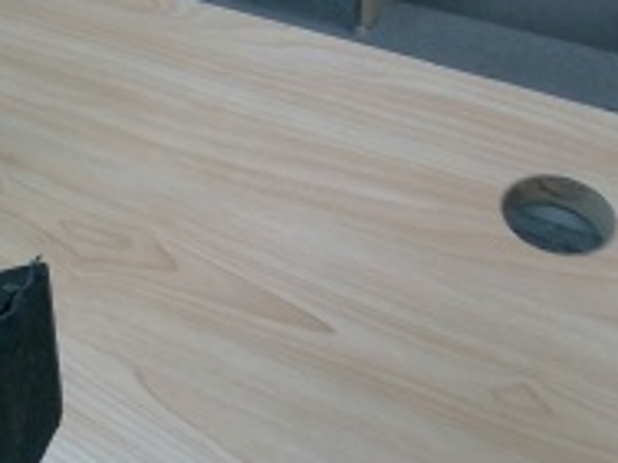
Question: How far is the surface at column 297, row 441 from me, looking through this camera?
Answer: 24.6 cm

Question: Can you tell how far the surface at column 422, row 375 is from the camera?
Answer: 26.4 cm

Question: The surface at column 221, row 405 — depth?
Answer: 25.5 cm

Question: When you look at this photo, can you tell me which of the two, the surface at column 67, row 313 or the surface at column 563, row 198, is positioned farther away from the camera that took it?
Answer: the surface at column 563, row 198

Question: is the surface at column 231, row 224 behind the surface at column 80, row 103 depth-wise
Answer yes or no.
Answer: no

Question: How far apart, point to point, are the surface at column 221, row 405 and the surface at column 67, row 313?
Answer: 7.7 cm

